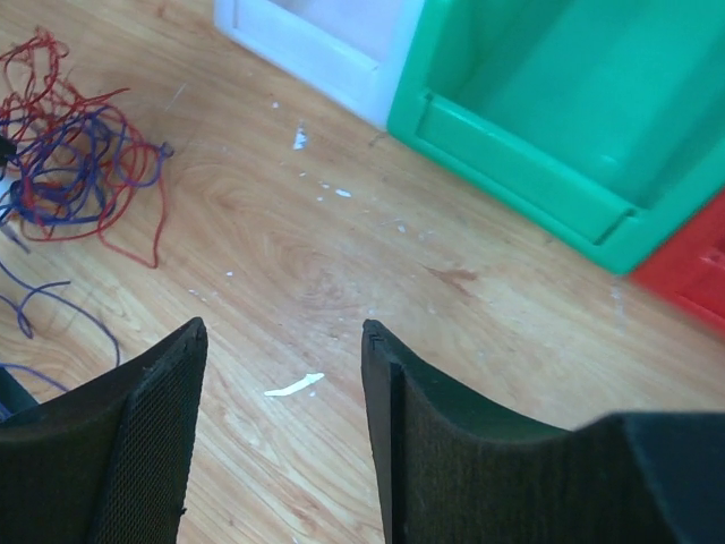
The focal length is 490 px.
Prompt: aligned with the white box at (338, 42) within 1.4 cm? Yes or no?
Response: No

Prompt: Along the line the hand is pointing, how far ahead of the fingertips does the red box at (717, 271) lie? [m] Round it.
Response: Roughly 0.03 m

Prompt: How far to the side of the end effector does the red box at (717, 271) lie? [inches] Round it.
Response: Right 6 in

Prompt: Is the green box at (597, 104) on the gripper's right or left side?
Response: Right

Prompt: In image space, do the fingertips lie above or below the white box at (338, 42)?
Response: Below

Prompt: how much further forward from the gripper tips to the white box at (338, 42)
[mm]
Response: Roughly 150 mm

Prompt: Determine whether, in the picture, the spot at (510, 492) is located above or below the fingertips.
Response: Below

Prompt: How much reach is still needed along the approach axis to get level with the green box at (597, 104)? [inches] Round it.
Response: Roughly 5 in

